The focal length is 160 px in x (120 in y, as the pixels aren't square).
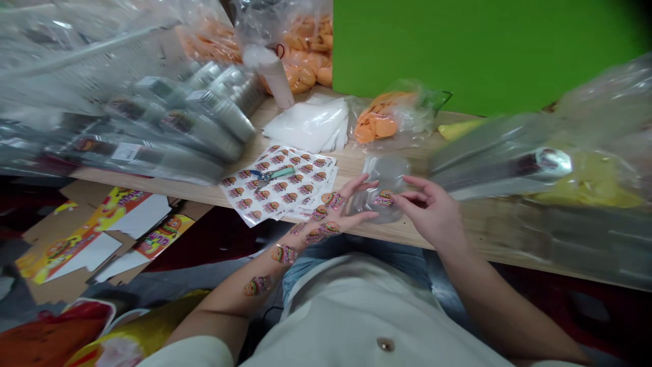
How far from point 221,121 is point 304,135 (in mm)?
201

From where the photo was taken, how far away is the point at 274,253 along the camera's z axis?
248 millimetres

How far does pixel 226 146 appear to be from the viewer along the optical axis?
39.6 cm

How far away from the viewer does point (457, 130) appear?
43.5 cm

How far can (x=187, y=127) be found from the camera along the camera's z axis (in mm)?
308

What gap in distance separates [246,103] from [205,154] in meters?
0.261

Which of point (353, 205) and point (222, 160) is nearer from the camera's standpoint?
point (353, 205)

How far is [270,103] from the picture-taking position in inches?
21.26

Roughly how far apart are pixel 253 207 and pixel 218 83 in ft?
1.465

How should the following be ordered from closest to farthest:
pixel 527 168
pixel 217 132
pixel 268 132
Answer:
pixel 527 168 < pixel 217 132 < pixel 268 132

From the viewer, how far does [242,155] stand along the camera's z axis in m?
0.448

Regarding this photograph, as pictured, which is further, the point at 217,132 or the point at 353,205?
the point at 217,132

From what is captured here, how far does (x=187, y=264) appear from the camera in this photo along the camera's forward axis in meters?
0.715

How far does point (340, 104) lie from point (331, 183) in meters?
0.333

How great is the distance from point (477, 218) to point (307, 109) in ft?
2.016

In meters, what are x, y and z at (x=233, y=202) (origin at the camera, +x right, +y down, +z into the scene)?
(-0.235, 0.066, 0.389)

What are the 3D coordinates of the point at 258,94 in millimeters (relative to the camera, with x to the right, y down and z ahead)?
(-227, -368, 506)

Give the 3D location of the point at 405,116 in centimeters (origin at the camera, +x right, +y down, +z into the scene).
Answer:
(17.7, -20.4, 37.3)

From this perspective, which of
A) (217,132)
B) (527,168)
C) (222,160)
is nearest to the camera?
(527,168)

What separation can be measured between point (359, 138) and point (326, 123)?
11.3cm

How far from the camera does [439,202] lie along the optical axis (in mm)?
209

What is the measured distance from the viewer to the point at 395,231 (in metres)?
0.363
